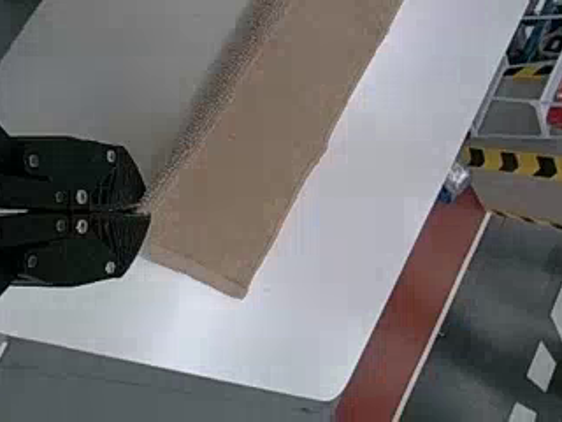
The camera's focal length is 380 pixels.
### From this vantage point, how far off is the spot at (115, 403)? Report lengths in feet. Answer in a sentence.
It's roughly 4.1 feet from the lens.

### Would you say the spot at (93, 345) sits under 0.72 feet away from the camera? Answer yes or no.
no

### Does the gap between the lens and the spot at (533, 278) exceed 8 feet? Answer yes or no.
yes

